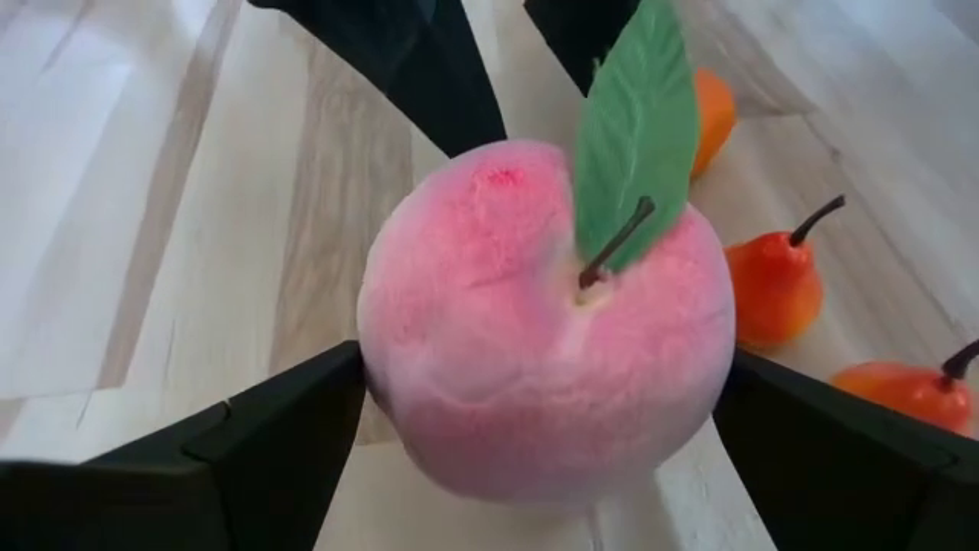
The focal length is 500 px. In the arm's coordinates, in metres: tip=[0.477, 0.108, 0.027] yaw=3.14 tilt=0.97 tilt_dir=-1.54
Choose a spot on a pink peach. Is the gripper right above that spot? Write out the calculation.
Pink peach: at (545, 331)
Going straight down, the gripper lands at: (541, 364)
Gap right in the picture ≈ -0.001 m
Gap up in the picture ≈ -0.010 m (measured parallel to the ground, though from here the point appears above the landing spot)
Picture right, in the arm's axes = (cos(yaw), sin(yaw)) = (cos(3.14), sin(3.14)) = (-1.000, 0.002)
Picture up, in the arm's axes = (-sin(yaw), cos(yaw)) = (-0.002, -1.000)
Move = gap right · picture right + gap up · picture up = -0.001 · (-1.000, 0.002) + (-0.010) · (-0.002, -1.000) = (0.001, 0.010) m
Goal = tip + move = (0.477, 0.108) + (0.001, 0.010) = (0.478, 0.118) m
Length of the move = √(0.001² + 0.010²) = 0.010 m
Lined up (within 0.02 m)? 0.010 < 0.02, so yes
